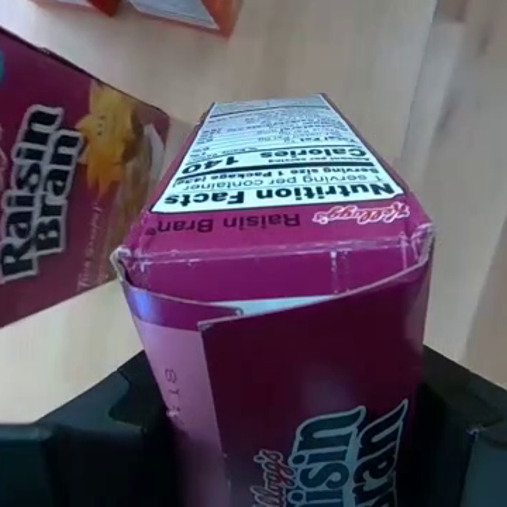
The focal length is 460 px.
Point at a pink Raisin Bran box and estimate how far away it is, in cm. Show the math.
Pixel: (273, 258)
Edges: (128, 301), (426, 301)
Span in the image = 426 - 128 = 298 px
Real span ≈ 3.7 cm
Distance = focal length * real span / span in the image = 460 * 3.7 / 298 = 5.7 cm
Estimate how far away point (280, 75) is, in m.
0.189
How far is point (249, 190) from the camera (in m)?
0.069
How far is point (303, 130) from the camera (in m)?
0.096
